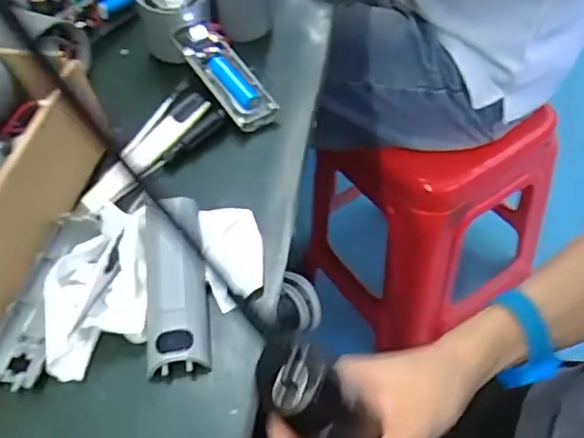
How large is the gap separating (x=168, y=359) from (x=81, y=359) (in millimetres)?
50

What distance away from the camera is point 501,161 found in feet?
2.652

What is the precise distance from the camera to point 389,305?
0.943 metres

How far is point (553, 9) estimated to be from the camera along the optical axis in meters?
0.630

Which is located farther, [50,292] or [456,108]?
[456,108]

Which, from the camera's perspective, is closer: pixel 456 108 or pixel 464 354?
pixel 464 354

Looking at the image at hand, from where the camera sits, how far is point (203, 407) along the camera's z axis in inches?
11.47

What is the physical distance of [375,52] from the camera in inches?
28.06

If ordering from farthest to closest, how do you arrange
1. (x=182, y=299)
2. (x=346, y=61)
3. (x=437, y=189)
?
(x=437, y=189)
(x=346, y=61)
(x=182, y=299)

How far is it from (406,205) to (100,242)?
1.789ft

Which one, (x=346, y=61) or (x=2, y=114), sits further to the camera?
(x=346, y=61)

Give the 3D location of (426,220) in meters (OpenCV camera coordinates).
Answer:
(0.190, 0.002, 0.806)

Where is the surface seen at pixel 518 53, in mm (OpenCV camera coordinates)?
(266, -194, 670)

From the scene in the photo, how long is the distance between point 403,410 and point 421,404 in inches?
0.51

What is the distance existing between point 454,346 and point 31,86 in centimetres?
32.1

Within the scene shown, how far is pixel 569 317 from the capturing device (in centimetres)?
36.8

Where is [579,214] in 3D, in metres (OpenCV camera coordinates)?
(0.472, -0.007, 0.933)

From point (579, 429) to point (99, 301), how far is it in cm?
31.3

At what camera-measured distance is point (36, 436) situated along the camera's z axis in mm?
287

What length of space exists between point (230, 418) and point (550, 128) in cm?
71.4

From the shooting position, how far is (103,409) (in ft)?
0.970

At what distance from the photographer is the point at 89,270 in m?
0.328

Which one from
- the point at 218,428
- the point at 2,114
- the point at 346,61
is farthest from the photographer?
the point at 346,61
